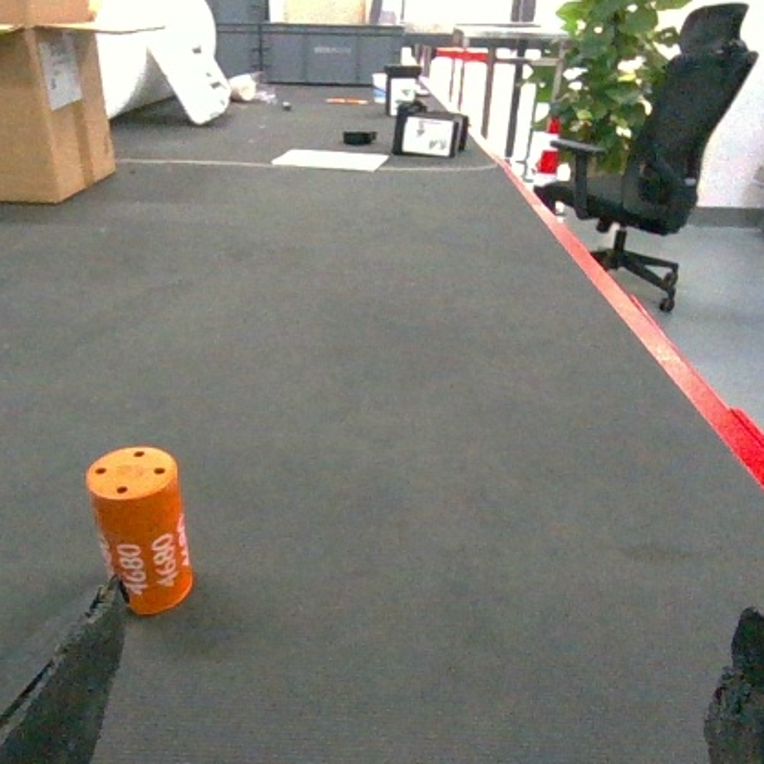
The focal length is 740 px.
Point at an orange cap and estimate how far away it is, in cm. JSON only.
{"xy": [143, 529], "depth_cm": 36.3}
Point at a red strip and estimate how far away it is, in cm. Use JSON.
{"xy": [761, 470], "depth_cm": 53.5}
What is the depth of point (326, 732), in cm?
33.7
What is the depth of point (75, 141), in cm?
118.2
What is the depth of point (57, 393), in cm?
61.0
